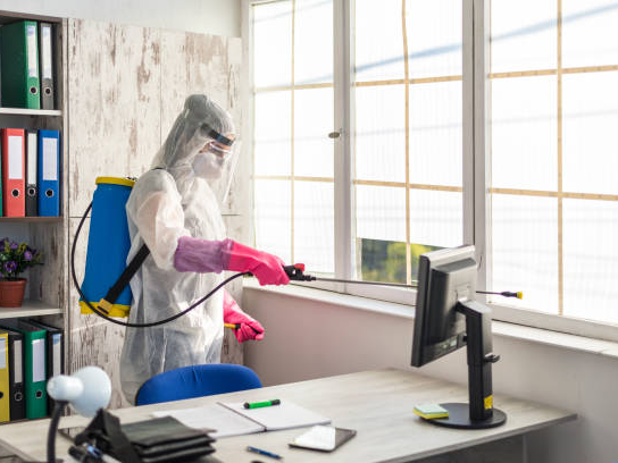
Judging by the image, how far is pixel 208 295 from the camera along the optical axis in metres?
2.74

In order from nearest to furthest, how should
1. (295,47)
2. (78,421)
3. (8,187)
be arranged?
(78,421) → (8,187) → (295,47)

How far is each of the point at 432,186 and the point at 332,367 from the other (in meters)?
0.88

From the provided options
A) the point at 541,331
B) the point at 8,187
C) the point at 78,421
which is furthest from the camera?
the point at 8,187

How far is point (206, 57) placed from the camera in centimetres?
369

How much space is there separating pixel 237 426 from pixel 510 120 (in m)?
1.43

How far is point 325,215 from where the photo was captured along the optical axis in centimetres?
361

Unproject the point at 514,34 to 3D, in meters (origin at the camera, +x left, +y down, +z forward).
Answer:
(-0.71, -0.69, 2.76)

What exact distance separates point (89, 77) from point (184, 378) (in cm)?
145

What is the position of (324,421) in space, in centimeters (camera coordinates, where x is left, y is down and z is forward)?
(-4, 53, 222)

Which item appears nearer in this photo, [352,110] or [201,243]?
[201,243]

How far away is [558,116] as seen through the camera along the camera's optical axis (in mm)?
2617

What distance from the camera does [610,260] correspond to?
2483mm

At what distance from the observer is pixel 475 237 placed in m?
2.88

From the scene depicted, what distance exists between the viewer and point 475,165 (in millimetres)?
2884

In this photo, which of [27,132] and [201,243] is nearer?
[201,243]

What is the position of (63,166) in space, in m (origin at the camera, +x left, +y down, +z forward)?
(1.02, -0.27, 3.29)

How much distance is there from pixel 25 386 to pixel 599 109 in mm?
2445

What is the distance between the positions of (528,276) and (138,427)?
146 cm

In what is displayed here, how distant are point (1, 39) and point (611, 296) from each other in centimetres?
264

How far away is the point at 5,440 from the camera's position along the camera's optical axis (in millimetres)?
2084

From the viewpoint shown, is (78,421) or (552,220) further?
(552,220)

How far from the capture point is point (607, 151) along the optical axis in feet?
8.14
